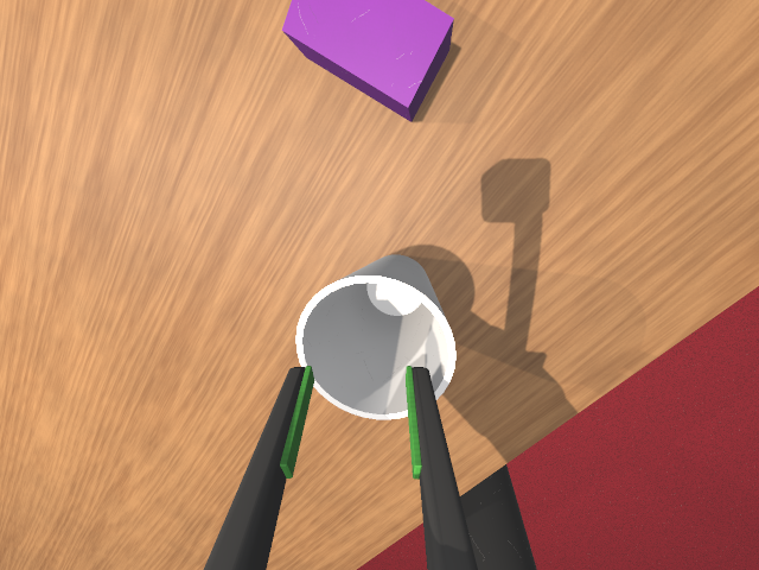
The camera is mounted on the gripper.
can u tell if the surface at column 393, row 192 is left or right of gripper right
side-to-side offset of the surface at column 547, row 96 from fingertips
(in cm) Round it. 10 cm to the right
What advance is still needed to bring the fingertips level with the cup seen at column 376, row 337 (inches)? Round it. about 2 in
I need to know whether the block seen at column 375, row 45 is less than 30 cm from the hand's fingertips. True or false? true
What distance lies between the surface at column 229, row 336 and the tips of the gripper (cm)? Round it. about 17 cm
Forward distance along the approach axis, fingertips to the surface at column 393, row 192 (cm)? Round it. about 11 cm
